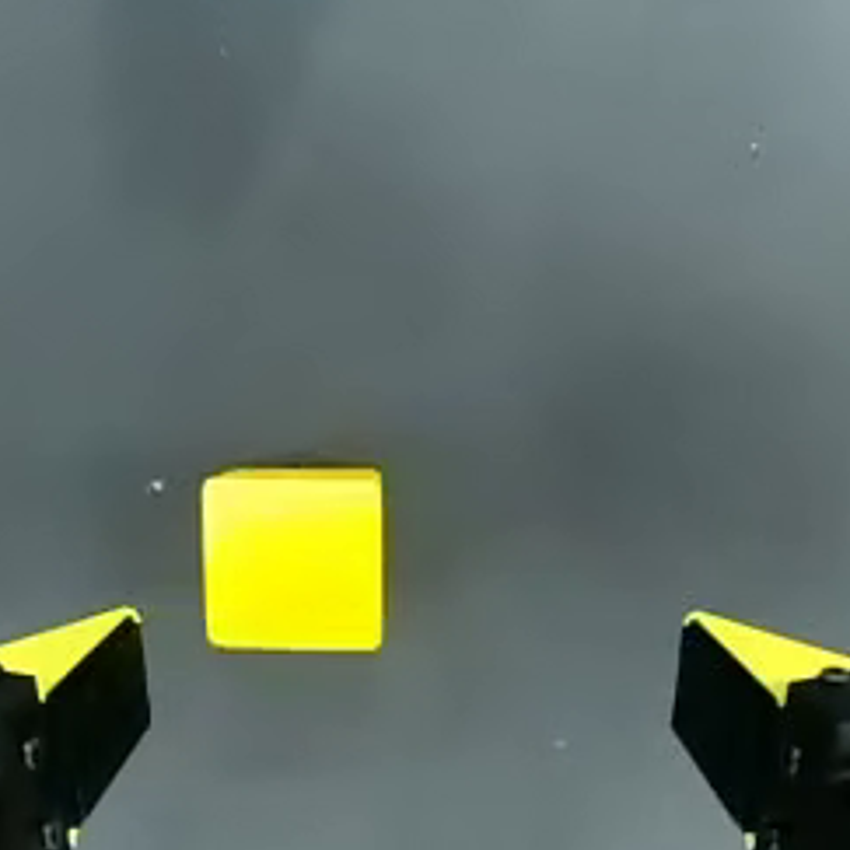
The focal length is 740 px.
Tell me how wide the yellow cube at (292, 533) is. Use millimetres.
Roughly 30 millimetres.
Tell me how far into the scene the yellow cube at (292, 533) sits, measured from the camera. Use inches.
Roughly 4.8 inches.
